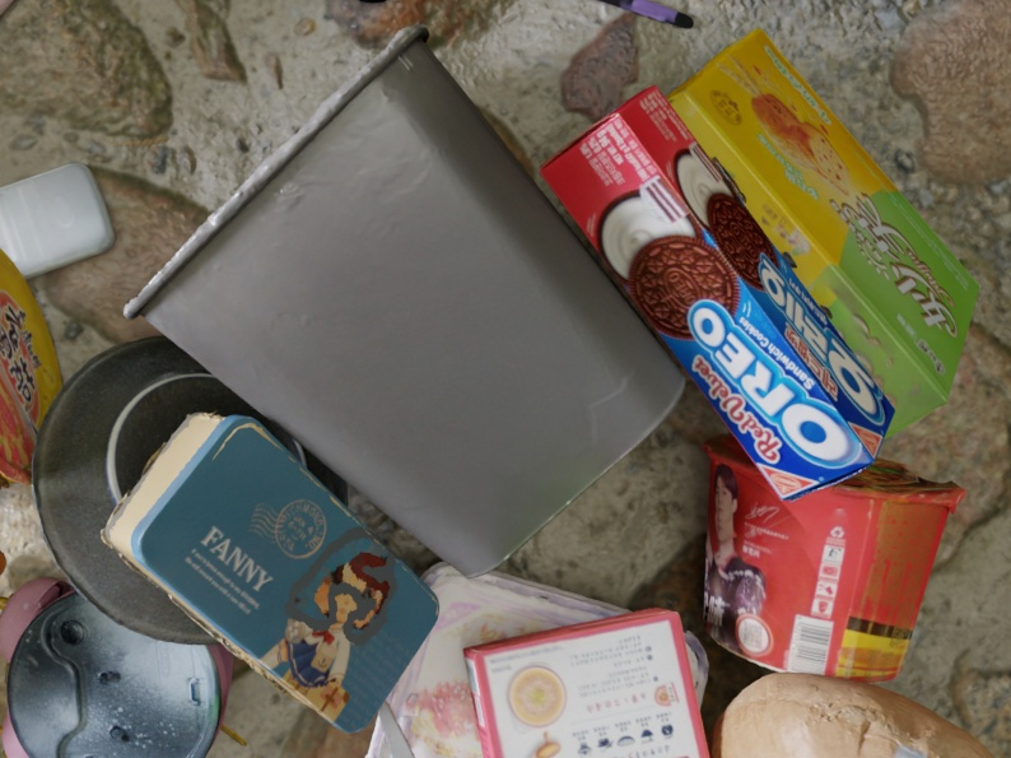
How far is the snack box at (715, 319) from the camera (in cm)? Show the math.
Edges: (594, 125), (852, 477)
True size ≈ 21.3 cm
Apparent size = sqrt((852 - 594)^2 + (477 - 125)^2) = 436 px
Focal length ≈ 1170 px
Distance = focal length * true size / apparent size = 1170 * 21.3 / 436 = 57.2 cm
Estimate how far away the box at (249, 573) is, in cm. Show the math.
Edges: (153, 457), (400, 677)
True size ≈ 16.5 cm
Apparent size = sqrt((400 - 153)^2 + (677 - 457)^2) = 331 px
Distance = focal length * true size / apparent size = 1170 * 16.5 / 331 = 58.3 cm
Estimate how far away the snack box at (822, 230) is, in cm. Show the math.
Edges: (721, 49), (948, 398)
True size ≈ 23.3 cm
Apparent size = sqrt((948 - 721)^2 + (398 - 49)^2) = 416 px
Distance = focal length * true size / apparent size = 1170 * 23.3 / 416 = 65.5 cm
